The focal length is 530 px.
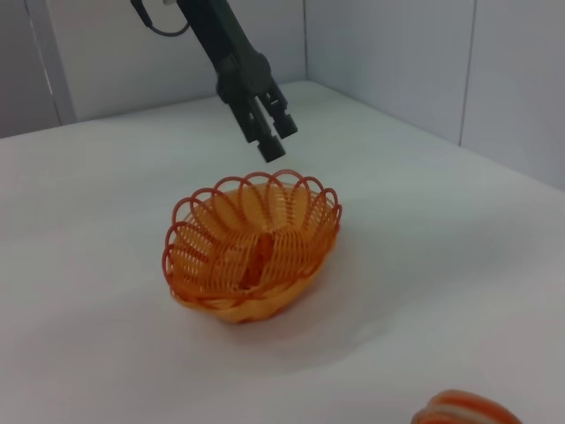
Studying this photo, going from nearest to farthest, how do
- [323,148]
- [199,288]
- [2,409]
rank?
[2,409]
[199,288]
[323,148]

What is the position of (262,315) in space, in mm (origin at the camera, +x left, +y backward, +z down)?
(18, -369, 71)

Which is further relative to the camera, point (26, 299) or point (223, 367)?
point (26, 299)

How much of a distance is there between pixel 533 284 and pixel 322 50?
591 mm

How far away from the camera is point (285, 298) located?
362 millimetres

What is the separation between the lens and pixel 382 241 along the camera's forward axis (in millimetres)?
455

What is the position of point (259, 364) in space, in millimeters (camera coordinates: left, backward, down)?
(18, -337, 95)

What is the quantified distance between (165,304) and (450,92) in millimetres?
416

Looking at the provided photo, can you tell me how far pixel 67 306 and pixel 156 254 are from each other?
0.084 meters

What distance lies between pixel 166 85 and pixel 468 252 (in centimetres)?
58.4

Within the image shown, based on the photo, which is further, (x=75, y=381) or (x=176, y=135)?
(x=176, y=135)

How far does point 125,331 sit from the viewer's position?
375 millimetres

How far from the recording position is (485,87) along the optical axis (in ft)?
1.885

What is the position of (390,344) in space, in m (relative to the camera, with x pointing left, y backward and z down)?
(-0.066, -0.345, 0.085)

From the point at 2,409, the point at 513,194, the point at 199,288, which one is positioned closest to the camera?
the point at 2,409

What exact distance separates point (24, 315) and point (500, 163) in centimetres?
47.6

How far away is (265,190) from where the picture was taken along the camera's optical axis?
47.8cm

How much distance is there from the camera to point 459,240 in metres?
0.449

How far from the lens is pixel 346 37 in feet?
2.625

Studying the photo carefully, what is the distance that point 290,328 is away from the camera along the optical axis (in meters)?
0.366

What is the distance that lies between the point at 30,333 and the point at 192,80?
569 millimetres

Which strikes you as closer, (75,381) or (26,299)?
(75,381)

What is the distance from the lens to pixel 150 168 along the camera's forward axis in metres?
0.633
